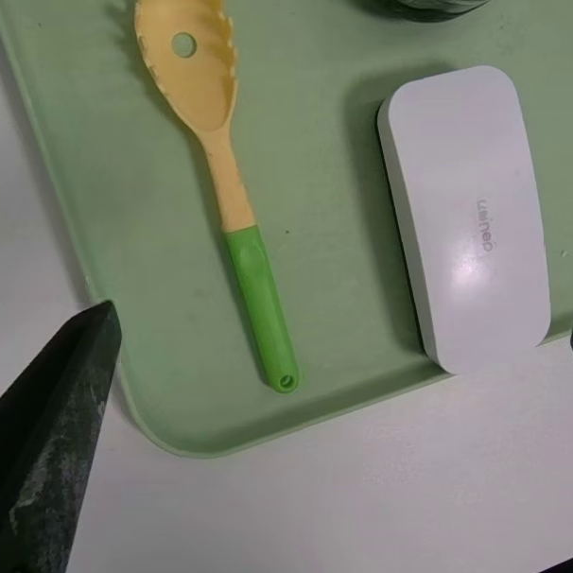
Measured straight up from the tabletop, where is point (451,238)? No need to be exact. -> Point (451,238) is 34mm above the tabletop.
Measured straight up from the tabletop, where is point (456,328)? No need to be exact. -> Measured up from the tabletop, point (456,328) is at 31mm.
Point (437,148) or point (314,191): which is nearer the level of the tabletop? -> Of point (437,148) and point (314,191), point (314,191) is lower.
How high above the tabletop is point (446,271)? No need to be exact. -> Point (446,271) is 33mm above the tabletop.
